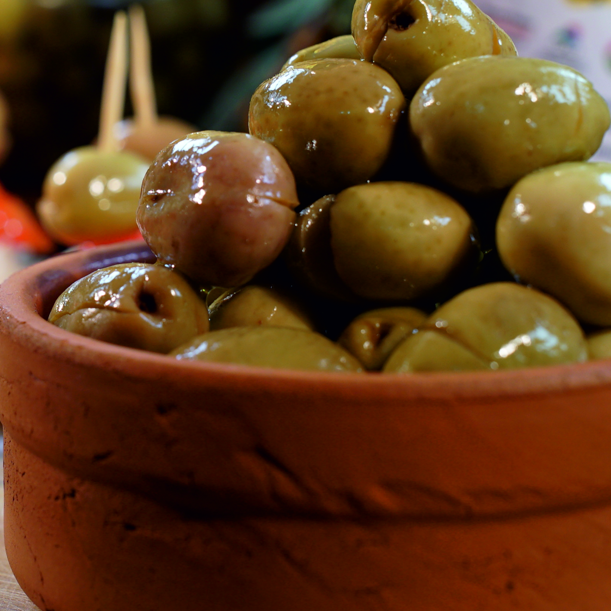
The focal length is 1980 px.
1. the depth at the surface at (x=111, y=413)? Use inches. Number only.
8.8
2. How far does the brown olive at (x=492, y=333) lie from the point of view of this shot? Use inches. Number only.
8.8
3. Depth estimate for the glossy olive at (x=504, y=121), please. Use inches. Number only.
9.2
4. How much distance lies between the brown olive at (x=492, y=333) and the green olive at (x=270, y=348), point to point? Use inches. Number only.
1.0
5. Is the surface at (x=75, y=89) nearer to the camera than the green olive at (x=270, y=348), or the other way round?
green olive at (x=270, y=348)
6. How far into the scene is the surface at (x=242, y=183), counting from the camera? Use inches. Number only.
9.4
7. distance from the glossy olive at (x=504, y=121) to the surface at (x=242, y=183)? Use inches. Number only.
1.2
8. Give the depth of the surface at (x=292, y=390) relative to the camera. Use inches. Number only.
8.4
